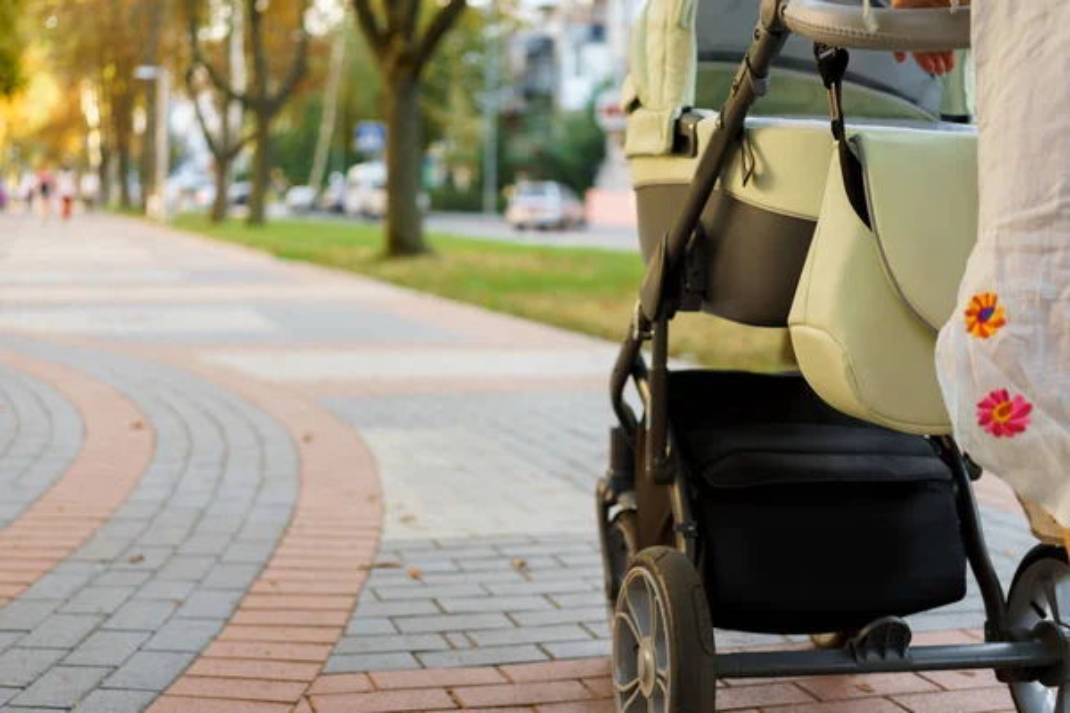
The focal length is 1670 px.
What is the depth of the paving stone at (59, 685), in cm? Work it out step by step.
Opposite edges: (9, 703), (108, 671)
True size ≈ 24.6 cm
Apparent size = √((108 - 9)² + (703 - 671)²) = 104 px
Distance from the camera = focal length · true size / apparent size = 1670 · 24.6 / 104 = 395.0 cm
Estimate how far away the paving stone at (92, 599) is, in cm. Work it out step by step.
Opposite edges: (60, 611), (133, 588)
True size ≈ 21.8 cm
Apparent size = √((133 - 60)² + (611 - 588)²) = 77 px
Distance from the camera = focal length · true size / apparent size = 1670 · 21.8 / 77 = 472.8 cm
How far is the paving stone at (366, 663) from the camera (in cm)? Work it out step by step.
Opposite edges: (326, 664), (417, 662)
True size ≈ 22.7 cm
Apparent size = √((417 - 326)² + (664 - 662)²) = 91 px
Distance from the camera = focal length · true size / apparent size = 1670 · 22.7 / 91 = 416.6 cm
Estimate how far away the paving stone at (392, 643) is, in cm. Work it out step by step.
Opposite edges: (337, 646), (446, 643)
True size ≈ 28.5 cm
Apparent size = √((446 - 337)² + (646 - 643)²) = 109 px
Distance from the camera = focal length · true size / apparent size = 1670 · 28.5 / 109 = 436.7 cm
